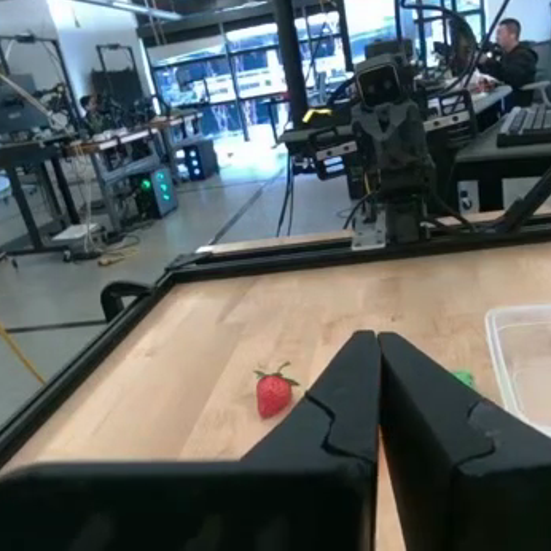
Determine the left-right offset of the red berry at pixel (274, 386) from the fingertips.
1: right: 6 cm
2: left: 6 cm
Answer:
2
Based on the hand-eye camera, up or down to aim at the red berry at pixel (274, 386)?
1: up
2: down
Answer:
2
